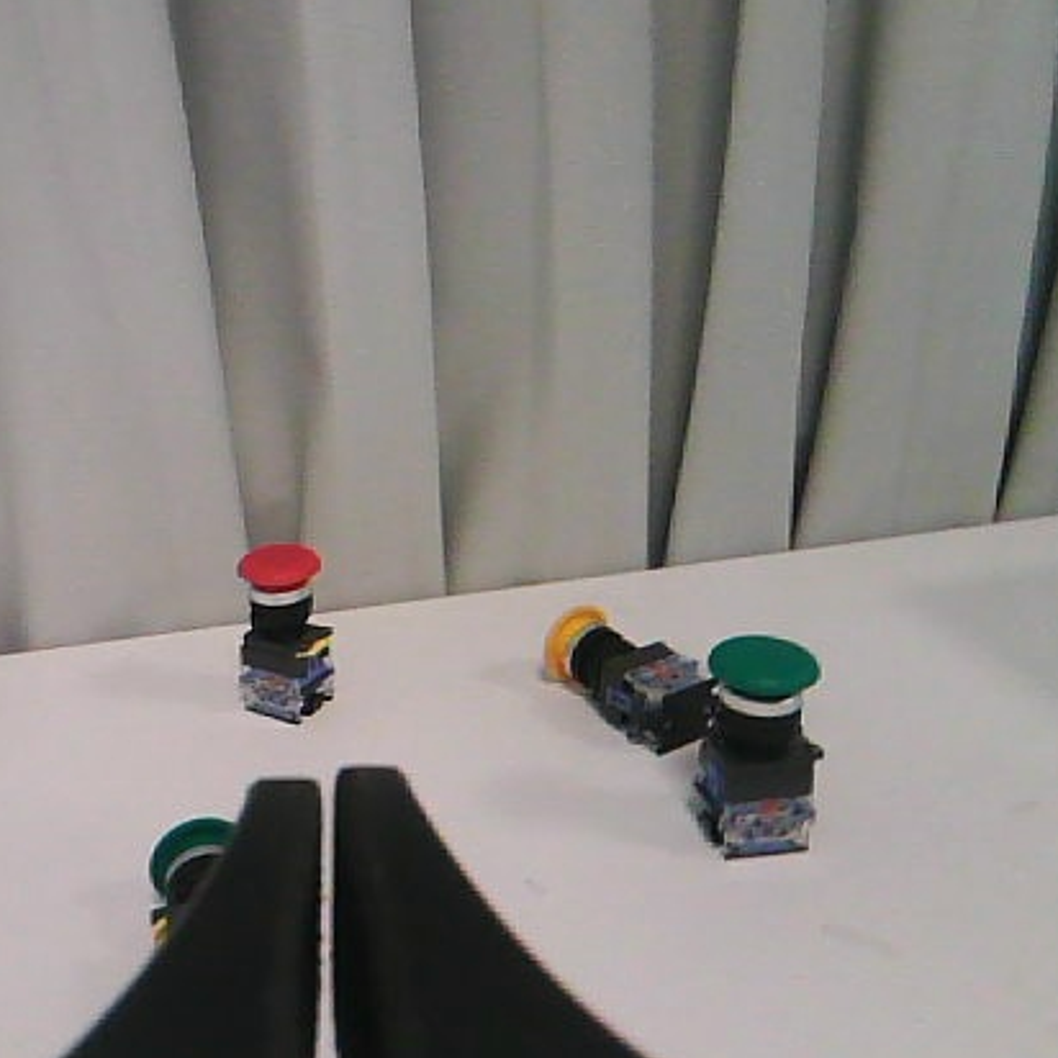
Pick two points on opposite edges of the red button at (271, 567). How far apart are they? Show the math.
Physical size ≈ 3.6 cm
Opposite edges: (240, 567), (319, 567)
Apparent size = 319 - 240 = 79 px
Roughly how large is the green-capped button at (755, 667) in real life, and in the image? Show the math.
Physical size ≈ 3.7 cm
Opposite edges: (710, 667), (817, 667)
Apparent size = 817 - 710 = 107 px
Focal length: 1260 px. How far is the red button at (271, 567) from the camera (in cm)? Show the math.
Depth = focal length · physical size / apparent size = 1260 · 3.6 / 79 = 57.4 cm
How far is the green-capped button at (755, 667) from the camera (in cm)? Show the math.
Depth = focal length · physical size / apparent size = 1260 · 3.7 / 107 = 43.6 cm
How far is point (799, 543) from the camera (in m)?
0.732
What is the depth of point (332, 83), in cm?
55.9
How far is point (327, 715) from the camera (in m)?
0.583
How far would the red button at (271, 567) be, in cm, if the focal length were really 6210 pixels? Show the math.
Depth = focal length · physical size / apparent size = 6210 · 3.6 / 79 = 283.0 cm
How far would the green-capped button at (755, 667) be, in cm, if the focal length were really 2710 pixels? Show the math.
Depth = focal length · physical size / apparent size = 2710 · 3.7 / 107 = 93.7 cm
